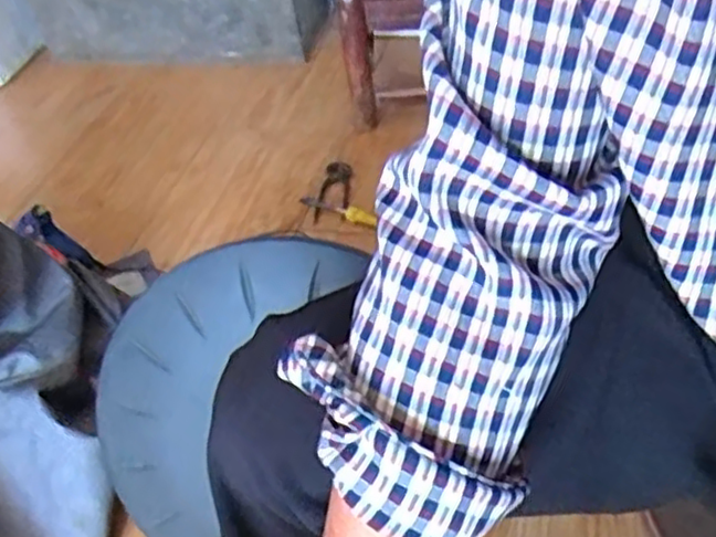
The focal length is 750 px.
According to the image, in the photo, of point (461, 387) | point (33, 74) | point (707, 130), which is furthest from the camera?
point (33, 74)

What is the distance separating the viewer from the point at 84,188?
156.3 cm

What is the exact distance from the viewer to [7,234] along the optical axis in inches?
42.45

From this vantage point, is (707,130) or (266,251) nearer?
(707,130)

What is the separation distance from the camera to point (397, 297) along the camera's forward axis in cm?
35.7

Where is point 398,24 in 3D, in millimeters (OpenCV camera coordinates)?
(75, -455, 1392)

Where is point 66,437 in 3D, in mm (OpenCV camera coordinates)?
(-365, 211, 935)

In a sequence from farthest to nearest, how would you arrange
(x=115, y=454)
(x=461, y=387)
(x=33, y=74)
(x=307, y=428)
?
(x=33, y=74) > (x=115, y=454) > (x=307, y=428) > (x=461, y=387)

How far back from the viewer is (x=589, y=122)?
0.331 meters

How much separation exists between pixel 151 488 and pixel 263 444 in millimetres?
466

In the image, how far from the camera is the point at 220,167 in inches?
59.32

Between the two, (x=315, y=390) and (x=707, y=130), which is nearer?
(x=707, y=130)

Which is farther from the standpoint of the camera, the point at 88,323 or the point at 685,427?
the point at 88,323

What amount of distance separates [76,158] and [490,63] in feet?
4.932

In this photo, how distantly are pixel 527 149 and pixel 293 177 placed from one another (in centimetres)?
110.9

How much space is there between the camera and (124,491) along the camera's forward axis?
851 millimetres

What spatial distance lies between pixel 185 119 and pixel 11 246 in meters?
0.651

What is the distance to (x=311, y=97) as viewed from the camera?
1609 millimetres

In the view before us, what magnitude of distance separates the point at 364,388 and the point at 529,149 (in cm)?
13.6

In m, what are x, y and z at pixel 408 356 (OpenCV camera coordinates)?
(0.024, 0.041, 0.351)

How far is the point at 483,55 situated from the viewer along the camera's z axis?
32.3 cm

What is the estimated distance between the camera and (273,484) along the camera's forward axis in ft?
1.353

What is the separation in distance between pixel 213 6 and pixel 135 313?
1092 mm
